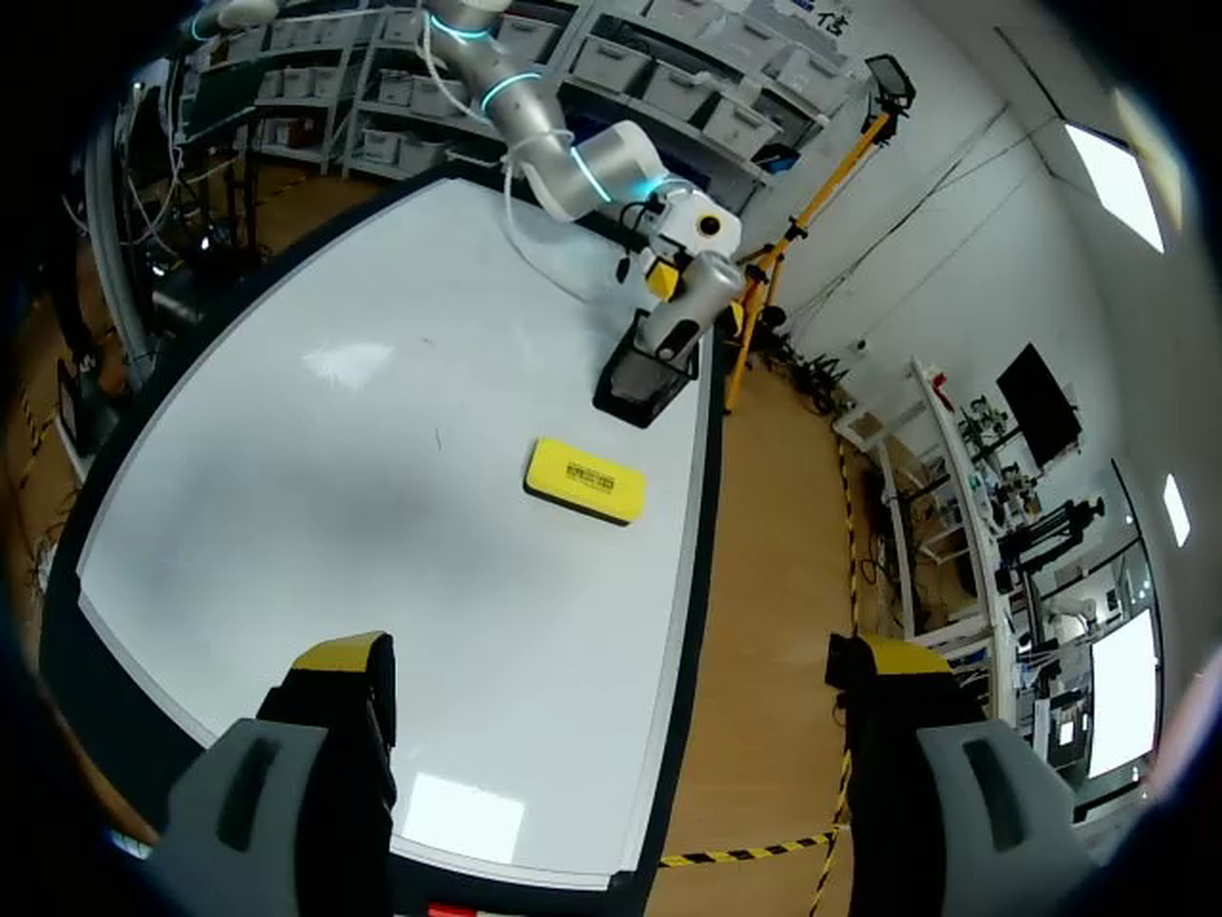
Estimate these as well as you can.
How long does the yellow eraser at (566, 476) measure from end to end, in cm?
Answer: I'd guess 10.8 centimetres.
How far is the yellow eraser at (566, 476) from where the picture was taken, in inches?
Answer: About 13.8 inches.
